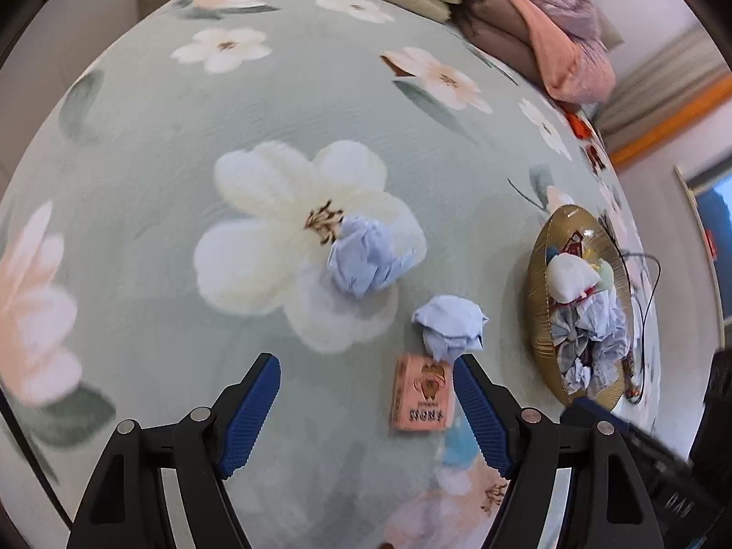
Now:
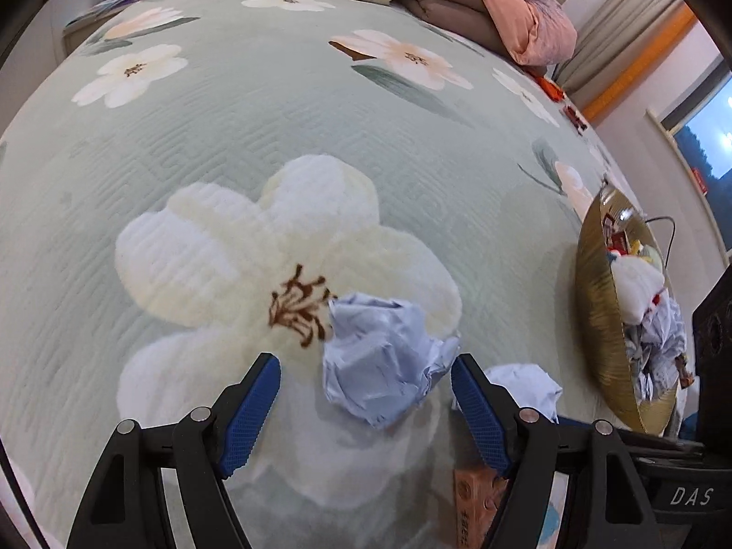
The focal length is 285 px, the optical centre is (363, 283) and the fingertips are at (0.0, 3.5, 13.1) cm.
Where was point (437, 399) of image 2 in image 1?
[396, 303]
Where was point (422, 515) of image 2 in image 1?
[369, 381]
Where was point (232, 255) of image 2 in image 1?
[291, 186]
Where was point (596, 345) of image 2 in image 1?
[533, 318]
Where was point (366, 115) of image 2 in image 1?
[395, 121]
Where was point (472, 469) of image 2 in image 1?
[410, 353]
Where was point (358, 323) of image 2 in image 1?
[354, 227]
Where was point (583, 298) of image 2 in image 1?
[530, 281]
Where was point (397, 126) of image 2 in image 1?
[415, 133]
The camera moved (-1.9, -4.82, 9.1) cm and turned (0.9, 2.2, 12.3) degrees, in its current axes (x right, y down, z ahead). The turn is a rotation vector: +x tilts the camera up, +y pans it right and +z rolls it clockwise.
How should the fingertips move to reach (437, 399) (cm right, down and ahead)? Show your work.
Match in image 1: (396, 303)
Lens distortion: too large to triangulate
Depth ≈ 14.0 cm
Right of the camera ≈ 3.9 cm
Down from the camera ≈ 6.2 cm
Offset = (right, down, depth) - fingertips = (3.9, 6.2, 14.0) - (0.0, 3.5, 13.1) = (3.9, 2.7, 0.9) cm
Would the fingertips close on that exact spot? no
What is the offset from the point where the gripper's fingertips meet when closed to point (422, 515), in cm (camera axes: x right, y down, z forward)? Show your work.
Match in image 1: (369, 381)
Lens distortion: too large to triangulate
Depth ≈ 11.2 cm
Right of the camera ≈ 3.1 cm
Down from the camera ≈ 12.4 cm
Offset = (right, down, depth) - fingertips = (3.1, 12.4, 11.2) - (0.0, 3.5, 13.1) = (3.1, 8.9, -1.9) cm
Would the fingertips close on that exact spot? no
